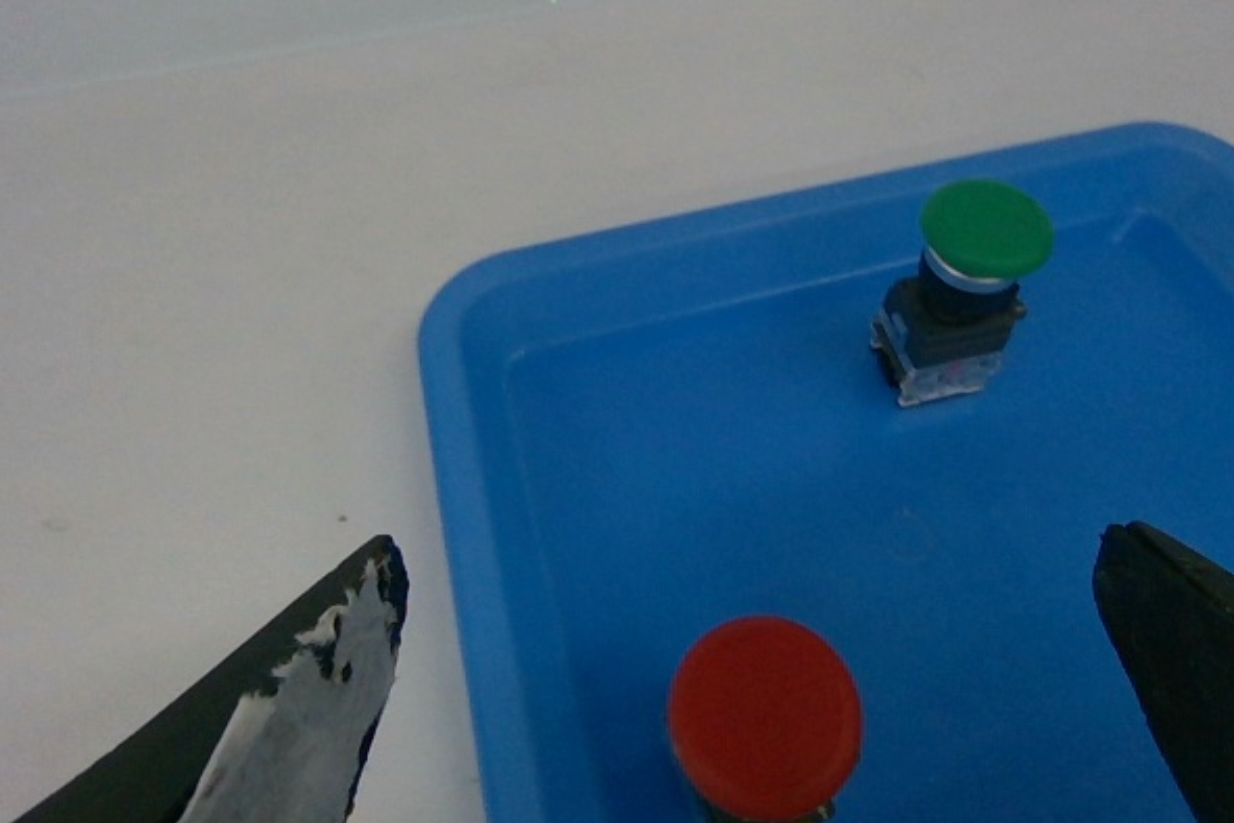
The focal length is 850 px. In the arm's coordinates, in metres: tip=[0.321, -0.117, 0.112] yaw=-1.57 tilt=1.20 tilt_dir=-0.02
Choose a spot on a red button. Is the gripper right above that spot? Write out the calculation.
Red button: at (765, 719)
Spot straight below the gripper: (728, 740)
Gap right in the picture ~ 0.007 m
Gap up in the picture ~ 0.004 m
Picture right, in the arm's axes = (cos(yaw), sin(yaw)) = (cos(-1.57), sin(-1.57)) = (0.001, -1.000)
Picture up, in the arm's axes = (-sin(yaw), cos(yaw)) = (1.000, 0.001)
Move = gap right * picture right + gap up * picture up = 0.007 * (0.001, -1.000) + 0.004 * (1.000, 0.001) = (0.004, -0.007) m
Target = tip + move = (0.321, -0.117) + (0.004, -0.007) = (0.325, -0.124) m
Distance to move = sqrt(0.004**2 + (-0.007)**2) = 0.008 m
Lined up (within 0.02 m)? 0.008 < 0.02, so yes
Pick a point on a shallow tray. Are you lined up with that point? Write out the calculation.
Shallow tray: at (452, 395)
Spot straight below the gripper: (728, 740)
Gap right in the picture ~ -0.077 m
Gap up in the picture ~ 0.112 m
Picture right, in the arm's axes = (cos(yaw), sin(yaw)) = (cos(-1.57), sin(-1.57)) = (0.001, -1.000)
Picture up, in the arm's axes = (-sin(yaw), cos(yaw)) = (1.000, 0.001)
Move = gap right * picture right + gap up * picture up = -0.077 * (0.001, -1.000) + 0.112 * (1.000, 0.001) = (0.112, 0.077) m
Target = tip + move = (0.321, -0.117) + (0.112, 0.077) = (0.433, -0.040) m
Distance to move = sqrt(0.112**2 + 0.077**2) = 0.136 m
Lined up (within 0.02 m)? 0.136 >= 0.02, so no
